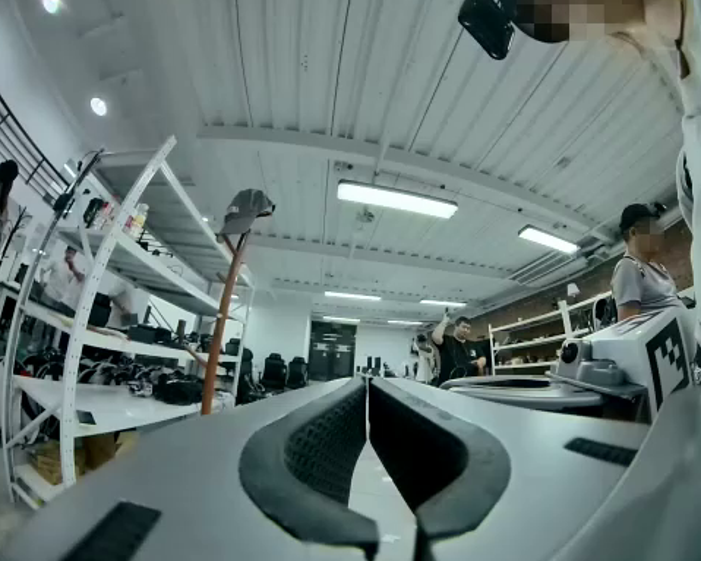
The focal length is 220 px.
Which object lies further away from the lens, point 325,213 or the pole at 220,325? Answer in a sentence.

In this photo, of point 325,213 and the pole at 220,325, the more distant one is point 325,213.

Which object lies further away from the lens, point 417,240 or point 492,198? Answer in a sentence.

In this photo, of point 417,240 and point 492,198, the more distant one is point 417,240.

Which object lies further away from the lens, point 202,374 or point 267,141? Answer in a sentence.

In this photo, of point 202,374 and point 267,141, the more distant one is point 202,374.

what is distance between point 267,141 and point 505,238
Answer in a sentence.

The distance from point 267,141 to point 505,238 is 341 cm.

Determine whether point 505,238 is positioned at a distance of less than 400 cm from the camera. True or false?

True

What is the depth value of point 349,207? Answer in a sentence.

Point 349,207 appears at a camera distance of 268 cm.

How far does point 202,374 sit from the pole at 220,325? Answer in a sentence.

The actual distance between the pole at 220,325 and point 202,374 is close to 227 cm.

